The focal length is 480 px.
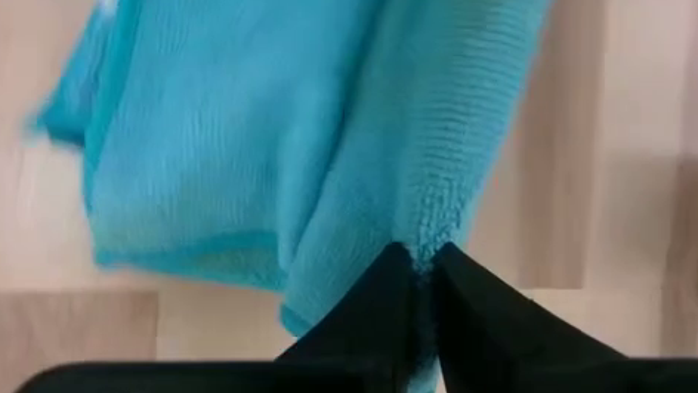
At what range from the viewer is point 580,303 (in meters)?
0.17

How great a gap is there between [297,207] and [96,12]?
76 mm

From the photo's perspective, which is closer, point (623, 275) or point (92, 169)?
point (92, 169)

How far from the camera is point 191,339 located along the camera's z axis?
149 millimetres

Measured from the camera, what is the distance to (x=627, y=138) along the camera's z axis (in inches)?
6.27

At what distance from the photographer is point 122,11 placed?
133 millimetres

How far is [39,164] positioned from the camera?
135 millimetres

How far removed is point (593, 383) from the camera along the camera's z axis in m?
0.04

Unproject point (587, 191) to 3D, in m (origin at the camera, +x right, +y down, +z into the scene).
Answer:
(0.082, -0.002, 0.160)

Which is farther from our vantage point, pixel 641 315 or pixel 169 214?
pixel 641 315

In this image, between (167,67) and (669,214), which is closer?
(167,67)

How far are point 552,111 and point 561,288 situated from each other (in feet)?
0.20

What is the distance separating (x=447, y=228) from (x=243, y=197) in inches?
2.51

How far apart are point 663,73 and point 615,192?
0.04 metres

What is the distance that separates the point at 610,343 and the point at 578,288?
2.6cm

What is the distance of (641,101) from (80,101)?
0.18 meters

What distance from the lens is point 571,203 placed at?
0.523 feet

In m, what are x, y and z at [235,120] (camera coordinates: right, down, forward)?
(-0.033, -0.022, 0.140)

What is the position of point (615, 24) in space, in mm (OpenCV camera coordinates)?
(89, -58, 153)

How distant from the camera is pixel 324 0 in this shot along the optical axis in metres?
0.14

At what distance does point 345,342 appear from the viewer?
63mm
